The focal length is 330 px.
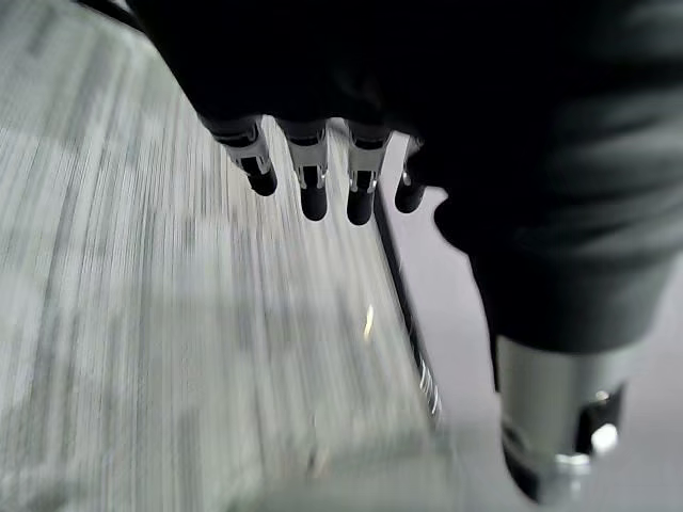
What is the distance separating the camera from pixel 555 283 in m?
0.07

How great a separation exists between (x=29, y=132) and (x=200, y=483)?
52.7 centimetres

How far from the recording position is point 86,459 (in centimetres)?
37.4

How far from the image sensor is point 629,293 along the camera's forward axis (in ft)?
0.23

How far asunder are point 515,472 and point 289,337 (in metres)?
0.52

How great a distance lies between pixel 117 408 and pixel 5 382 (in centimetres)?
11.2

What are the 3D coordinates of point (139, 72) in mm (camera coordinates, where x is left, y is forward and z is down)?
(375, 599, -365)

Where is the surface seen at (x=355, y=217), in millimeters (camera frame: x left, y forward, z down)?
(-4, 173, -31)

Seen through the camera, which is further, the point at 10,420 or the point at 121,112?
the point at 121,112

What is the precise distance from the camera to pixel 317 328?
0.66 m

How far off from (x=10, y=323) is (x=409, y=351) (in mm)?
700

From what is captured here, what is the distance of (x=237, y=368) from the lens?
0.53m

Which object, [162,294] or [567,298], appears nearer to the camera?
[567,298]

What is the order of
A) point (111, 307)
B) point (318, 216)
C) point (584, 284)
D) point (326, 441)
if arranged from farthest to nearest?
point (326, 441)
point (111, 307)
point (318, 216)
point (584, 284)

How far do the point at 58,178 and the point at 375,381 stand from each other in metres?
0.63

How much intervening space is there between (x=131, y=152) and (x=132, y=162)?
0.02 metres

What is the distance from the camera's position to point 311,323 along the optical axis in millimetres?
647

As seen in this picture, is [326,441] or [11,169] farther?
[326,441]

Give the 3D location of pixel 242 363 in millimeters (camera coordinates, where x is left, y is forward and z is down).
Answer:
(171, 541, 142)

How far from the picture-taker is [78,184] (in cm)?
47.5

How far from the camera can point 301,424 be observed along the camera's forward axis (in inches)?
22.32

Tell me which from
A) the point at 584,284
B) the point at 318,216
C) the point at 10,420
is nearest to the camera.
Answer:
the point at 584,284

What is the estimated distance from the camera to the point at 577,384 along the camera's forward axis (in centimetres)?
9.1
